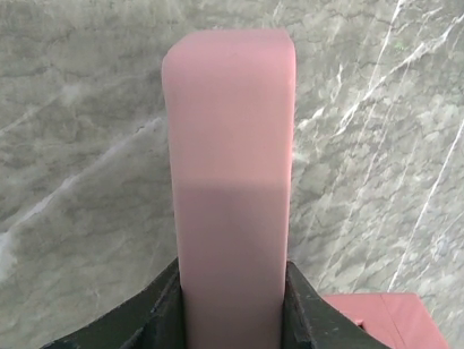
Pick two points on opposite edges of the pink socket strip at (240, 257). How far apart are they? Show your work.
Actual span ~ 2.6 cm
Endpoints: (179, 257), (285, 257)
Span in the image = 285 - 179 = 106 px
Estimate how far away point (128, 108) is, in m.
0.175
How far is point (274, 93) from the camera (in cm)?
8.9
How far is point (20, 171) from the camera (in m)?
0.160
